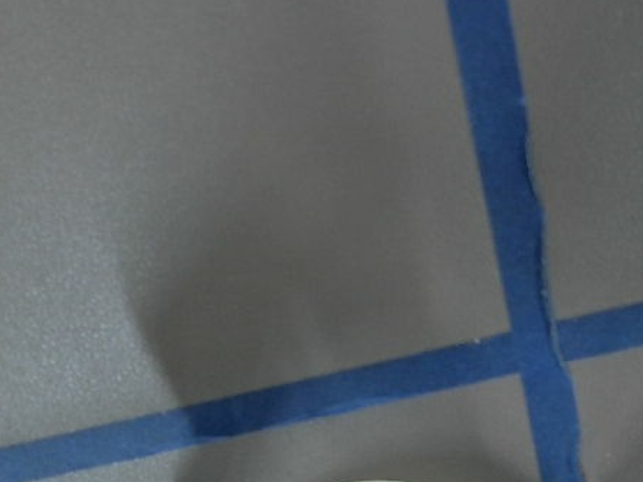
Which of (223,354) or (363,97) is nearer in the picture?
(363,97)

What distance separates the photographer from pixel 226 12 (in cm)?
12.1

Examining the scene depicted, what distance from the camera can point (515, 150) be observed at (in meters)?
0.13

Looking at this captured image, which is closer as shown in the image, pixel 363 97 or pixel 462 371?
pixel 363 97

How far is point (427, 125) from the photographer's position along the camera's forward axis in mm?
128

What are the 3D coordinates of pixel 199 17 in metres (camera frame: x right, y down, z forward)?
(-0.023, -0.041, 0.122)

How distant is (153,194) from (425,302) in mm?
60

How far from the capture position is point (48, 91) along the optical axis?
128 mm

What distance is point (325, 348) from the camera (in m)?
0.15

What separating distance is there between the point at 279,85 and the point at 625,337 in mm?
90

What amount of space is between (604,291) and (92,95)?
0.363 ft

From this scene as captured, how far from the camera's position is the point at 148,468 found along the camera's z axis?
0.16 meters

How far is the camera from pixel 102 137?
131 millimetres

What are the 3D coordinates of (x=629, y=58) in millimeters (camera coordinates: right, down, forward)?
(58, -34, 123)

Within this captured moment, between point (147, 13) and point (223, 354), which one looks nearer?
point (147, 13)

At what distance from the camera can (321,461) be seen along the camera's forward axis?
156 millimetres

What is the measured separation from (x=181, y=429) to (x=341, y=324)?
45 millimetres

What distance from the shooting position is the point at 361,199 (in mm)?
134

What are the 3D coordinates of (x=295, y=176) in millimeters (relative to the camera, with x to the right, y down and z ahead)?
(-5, -13, 133)

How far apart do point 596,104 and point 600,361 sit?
5.6 cm
